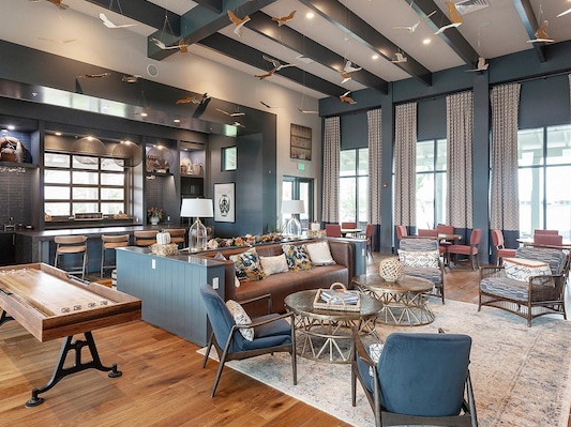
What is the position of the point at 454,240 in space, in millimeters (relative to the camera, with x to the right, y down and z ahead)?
(4077, 651, 9014)

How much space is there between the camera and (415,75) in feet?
29.7

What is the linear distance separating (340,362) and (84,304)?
2166mm

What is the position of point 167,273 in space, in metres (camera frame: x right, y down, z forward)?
(-1.31, 0.67, 4.10)

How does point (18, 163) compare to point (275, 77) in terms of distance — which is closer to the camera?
point (18, 163)

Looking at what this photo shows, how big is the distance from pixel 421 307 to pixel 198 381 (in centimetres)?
277

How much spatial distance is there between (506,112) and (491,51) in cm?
141

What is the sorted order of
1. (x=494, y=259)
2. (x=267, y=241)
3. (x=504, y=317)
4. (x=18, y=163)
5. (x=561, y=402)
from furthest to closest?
(x=494, y=259), (x=18, y=163), (x=267, y=241), (x=504, y=317), (x=561, y=402)

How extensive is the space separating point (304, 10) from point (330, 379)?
6.00 m

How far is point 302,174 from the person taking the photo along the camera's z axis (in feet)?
36.6

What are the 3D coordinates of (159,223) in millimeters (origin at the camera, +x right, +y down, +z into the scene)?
(-3353, 260, 9772)

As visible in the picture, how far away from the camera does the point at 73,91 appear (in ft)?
19.1

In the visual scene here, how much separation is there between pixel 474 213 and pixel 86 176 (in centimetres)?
939

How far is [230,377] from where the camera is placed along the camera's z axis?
3.08 meters

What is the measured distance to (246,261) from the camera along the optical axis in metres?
4.69

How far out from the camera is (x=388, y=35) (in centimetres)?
753

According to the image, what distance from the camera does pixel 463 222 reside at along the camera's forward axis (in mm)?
9275

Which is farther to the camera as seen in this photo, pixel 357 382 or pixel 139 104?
pixel 139 104

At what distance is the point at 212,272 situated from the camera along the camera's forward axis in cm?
369

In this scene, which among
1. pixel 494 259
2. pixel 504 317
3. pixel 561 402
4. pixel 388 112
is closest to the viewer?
pixel 561 402

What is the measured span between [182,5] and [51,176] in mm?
4941

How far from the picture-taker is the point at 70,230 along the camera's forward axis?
7.61 m

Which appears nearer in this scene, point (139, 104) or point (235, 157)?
point (139, 104)
